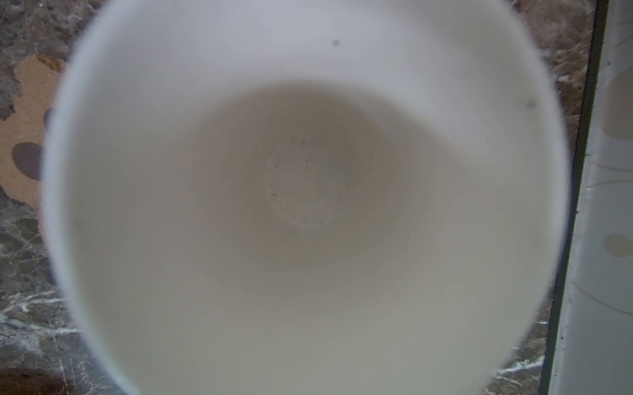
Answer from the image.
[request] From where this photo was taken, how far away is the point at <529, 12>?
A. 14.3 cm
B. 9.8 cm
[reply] A
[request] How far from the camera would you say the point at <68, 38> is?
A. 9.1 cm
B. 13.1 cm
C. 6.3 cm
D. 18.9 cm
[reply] B
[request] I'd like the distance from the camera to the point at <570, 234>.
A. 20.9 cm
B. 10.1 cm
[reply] A
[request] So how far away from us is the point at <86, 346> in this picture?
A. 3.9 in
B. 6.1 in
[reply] B
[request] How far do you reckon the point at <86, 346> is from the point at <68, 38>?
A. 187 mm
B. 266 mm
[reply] A
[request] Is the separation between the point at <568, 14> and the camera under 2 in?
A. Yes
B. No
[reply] B
